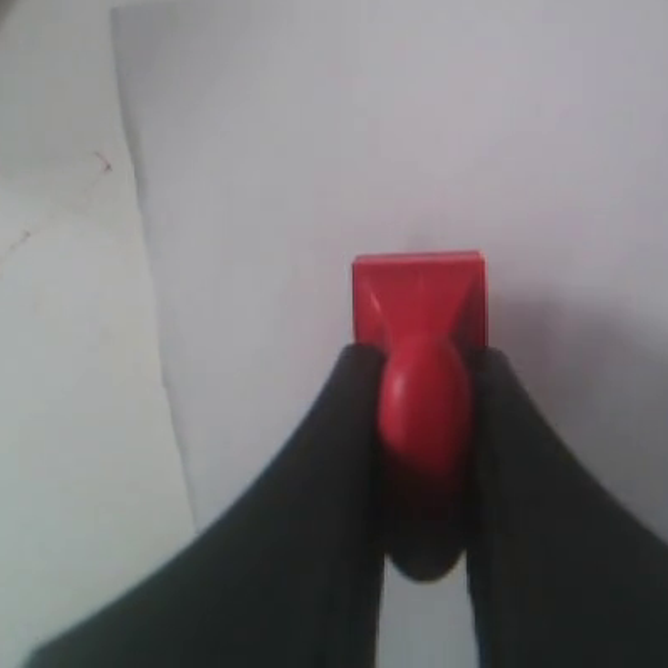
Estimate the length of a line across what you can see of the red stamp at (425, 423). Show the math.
Real span ≈ 4.4 cm
Edge pixels: (417, 254), (434, 579)
Span in the image = √((434 - 417)² + (579 - 254)²) = 325 px
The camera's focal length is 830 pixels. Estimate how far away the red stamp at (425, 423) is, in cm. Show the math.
Depth = focal length × real span / span in the image = 830 × 4.4 / 325 = 11.2 cm
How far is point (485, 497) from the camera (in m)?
0.089
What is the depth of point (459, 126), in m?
0.160
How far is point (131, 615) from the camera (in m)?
0.062
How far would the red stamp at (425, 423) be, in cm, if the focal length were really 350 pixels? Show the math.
Depth = focal length × real span / span in the image = 350 × 4.4 / 325 = 4.7 cm
